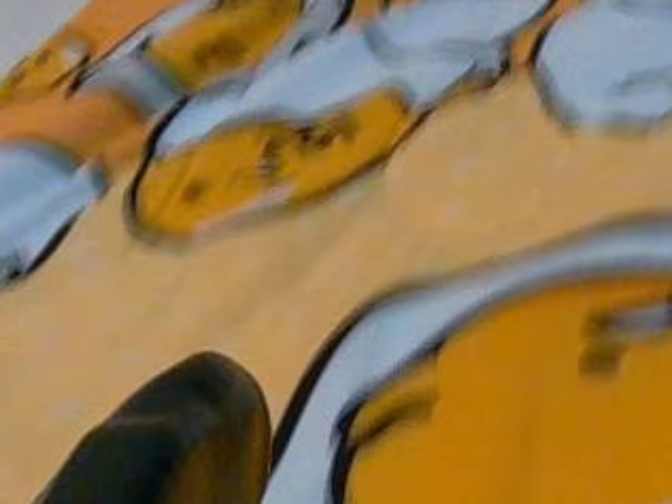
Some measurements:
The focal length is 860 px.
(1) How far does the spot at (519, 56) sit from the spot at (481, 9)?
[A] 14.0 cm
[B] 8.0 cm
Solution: B
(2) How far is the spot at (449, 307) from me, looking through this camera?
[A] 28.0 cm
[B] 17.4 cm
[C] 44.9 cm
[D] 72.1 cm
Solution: A
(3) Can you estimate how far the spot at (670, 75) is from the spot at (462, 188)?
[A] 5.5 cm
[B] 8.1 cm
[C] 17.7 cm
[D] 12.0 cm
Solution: D
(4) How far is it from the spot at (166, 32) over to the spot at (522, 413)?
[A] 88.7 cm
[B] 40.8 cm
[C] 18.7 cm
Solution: B
